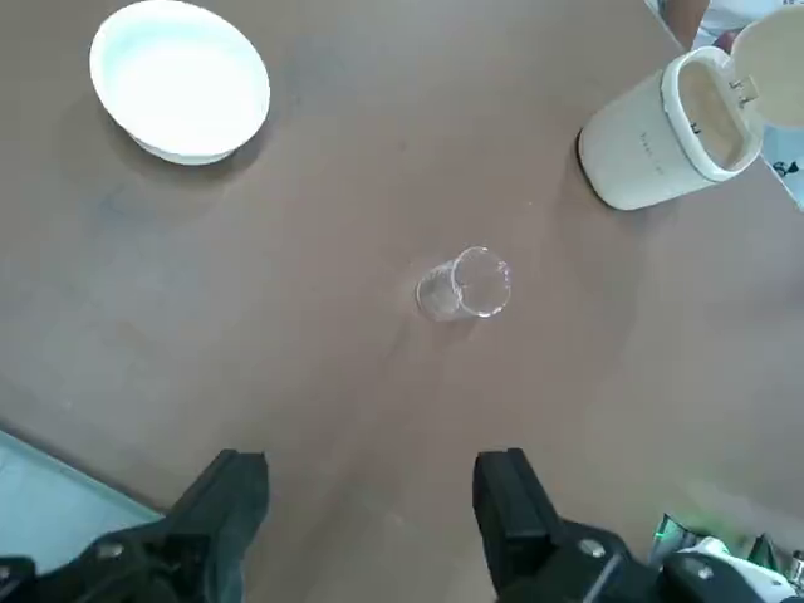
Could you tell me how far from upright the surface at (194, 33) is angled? 42 deg.
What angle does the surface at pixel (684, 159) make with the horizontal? 89 deg.
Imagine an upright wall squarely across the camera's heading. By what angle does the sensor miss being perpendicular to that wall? 27 deg.
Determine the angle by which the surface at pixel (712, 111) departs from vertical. 35 deg.
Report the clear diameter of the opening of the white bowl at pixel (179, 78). 108 mm.
